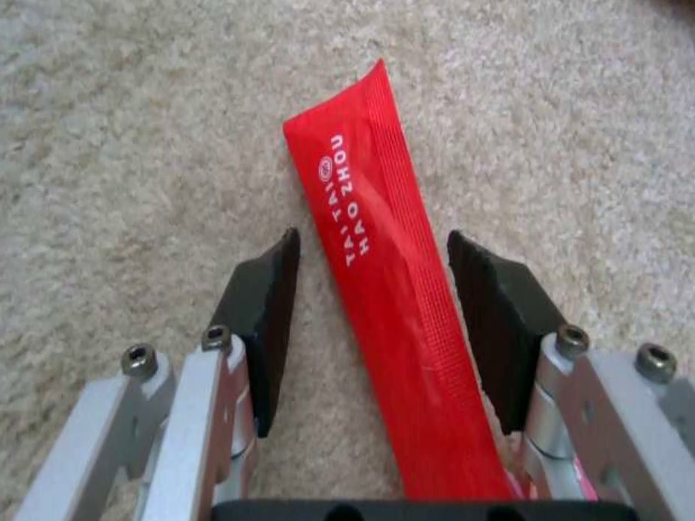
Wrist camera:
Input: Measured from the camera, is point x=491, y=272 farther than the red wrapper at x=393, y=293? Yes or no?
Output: no
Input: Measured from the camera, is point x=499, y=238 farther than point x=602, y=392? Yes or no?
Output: yes
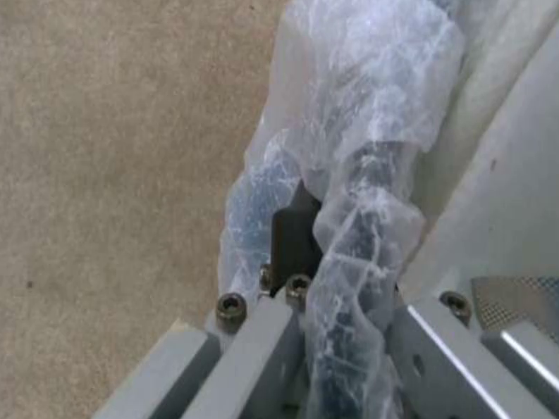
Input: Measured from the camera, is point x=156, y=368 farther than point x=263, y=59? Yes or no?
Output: no
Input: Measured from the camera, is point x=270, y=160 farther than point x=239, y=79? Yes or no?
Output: no
